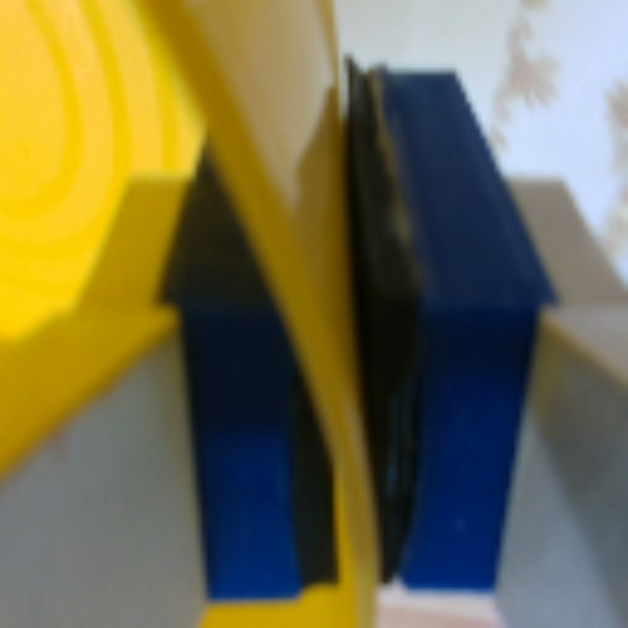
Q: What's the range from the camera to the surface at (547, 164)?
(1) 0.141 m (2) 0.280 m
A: 1
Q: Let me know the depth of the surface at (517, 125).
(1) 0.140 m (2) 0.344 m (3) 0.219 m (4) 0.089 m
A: 1
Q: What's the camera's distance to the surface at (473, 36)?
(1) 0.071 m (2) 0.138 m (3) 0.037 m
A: 2
